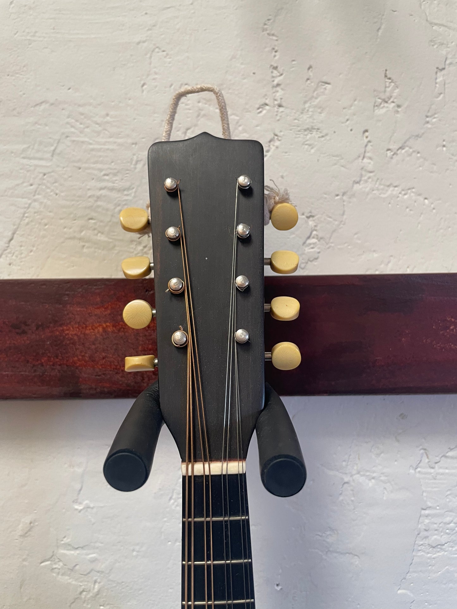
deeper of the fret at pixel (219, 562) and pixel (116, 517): Pixel (116, 517).
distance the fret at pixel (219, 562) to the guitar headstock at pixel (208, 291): 5 in.
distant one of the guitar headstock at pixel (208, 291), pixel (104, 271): Pixel (104, 271).
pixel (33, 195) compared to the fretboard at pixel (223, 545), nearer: The fretboard at pixel (223, 545).
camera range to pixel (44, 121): 13 in.
